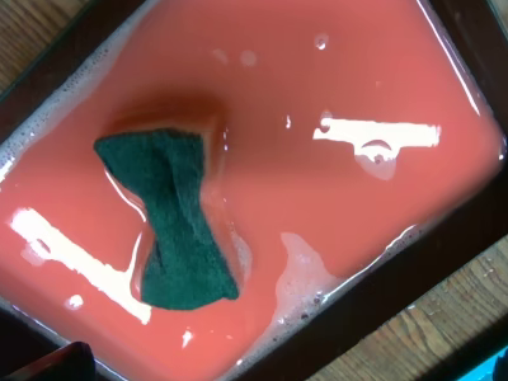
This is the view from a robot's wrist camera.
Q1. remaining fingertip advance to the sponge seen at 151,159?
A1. ~0.093 meters

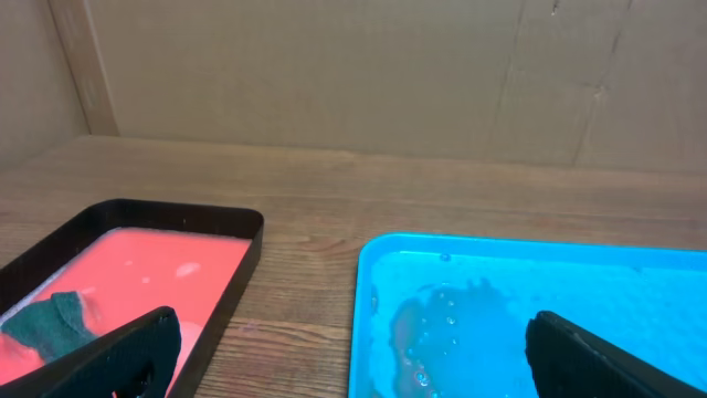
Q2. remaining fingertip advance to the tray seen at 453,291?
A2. ~0.193 meters

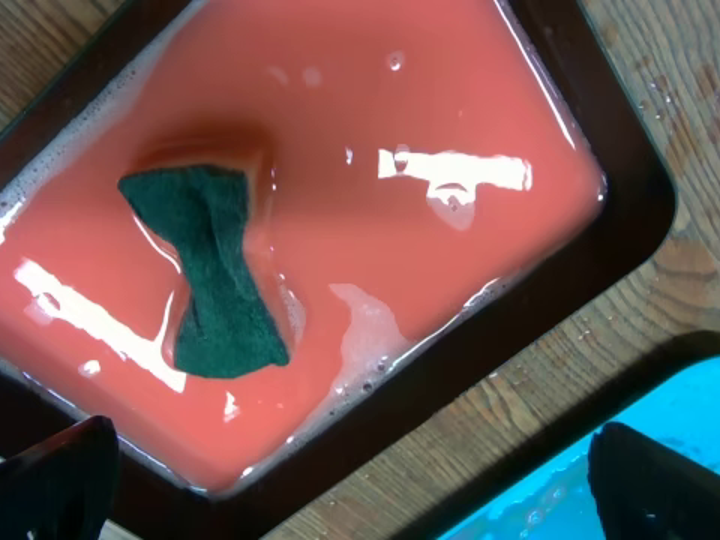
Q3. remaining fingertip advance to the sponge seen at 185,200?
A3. ~0.093 meters

